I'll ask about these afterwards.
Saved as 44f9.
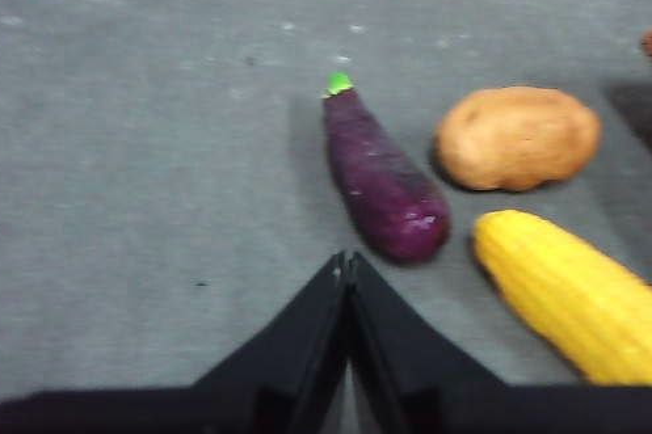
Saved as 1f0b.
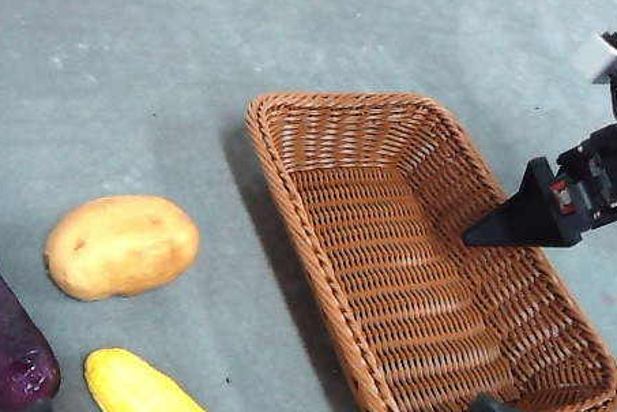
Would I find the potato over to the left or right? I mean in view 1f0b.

left

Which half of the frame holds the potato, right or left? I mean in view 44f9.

right

